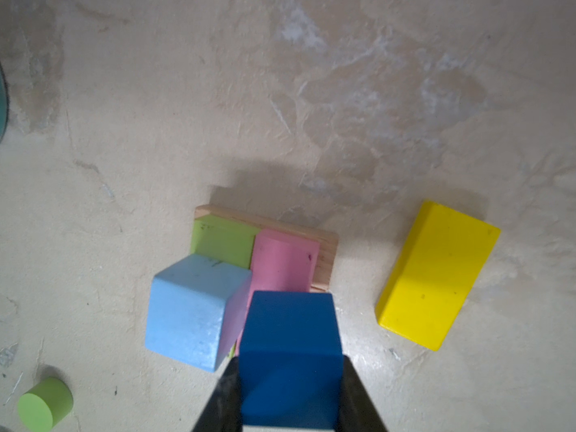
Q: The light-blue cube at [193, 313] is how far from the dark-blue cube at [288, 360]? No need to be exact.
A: 41 millimetres
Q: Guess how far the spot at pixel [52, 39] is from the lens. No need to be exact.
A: 161 millimetres
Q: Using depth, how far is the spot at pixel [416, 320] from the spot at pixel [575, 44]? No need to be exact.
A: 128 millimetres
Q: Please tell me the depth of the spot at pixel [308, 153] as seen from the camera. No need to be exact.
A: 142 millimetres
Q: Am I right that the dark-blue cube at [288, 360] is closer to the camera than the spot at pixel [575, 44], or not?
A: Yes
